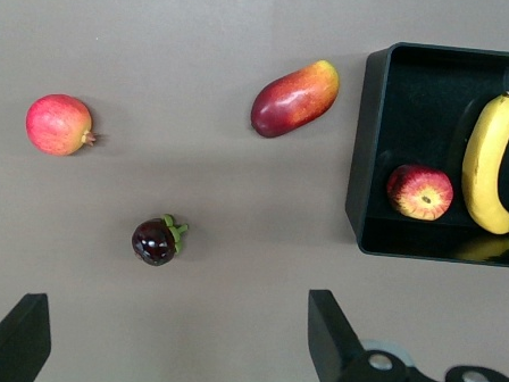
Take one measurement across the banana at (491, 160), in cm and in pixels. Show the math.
Real size ≈ 16.7 cm
Edge pixels: (485, 106), (499, 233)
Size in the image = sqrt((499 - 485)^2 + (233 - 106)^2) = 128 px
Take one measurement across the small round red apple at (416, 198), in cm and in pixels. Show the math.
Real size ≈ 6.4 cm
Edge pixels: (411, 216), (427, 166)
Size in the image = sqrt((427 - 411)^2 + (216 - 166)^2) = 52 px
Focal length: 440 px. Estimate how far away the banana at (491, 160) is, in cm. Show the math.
Depth = focal length * real size / size in the image = 440 * 16.7 / 128 = 57.4 cm
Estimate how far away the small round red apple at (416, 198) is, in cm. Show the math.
Depth = focal length * real size / size in the image = 440 * 6.4 / 52 = 54.2 cm
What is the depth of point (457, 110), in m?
0.572
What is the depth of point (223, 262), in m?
0.620
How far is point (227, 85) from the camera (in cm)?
57.4
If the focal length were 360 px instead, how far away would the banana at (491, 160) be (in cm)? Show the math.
Depth = focal length * real size / size in the image = 360 * 16.7 / 128 = 47.0 cm
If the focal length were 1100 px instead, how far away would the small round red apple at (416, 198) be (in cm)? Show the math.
Depth = focal length * real size / size in the image = 1100 * 6.4 / 52 = 135.4 cm
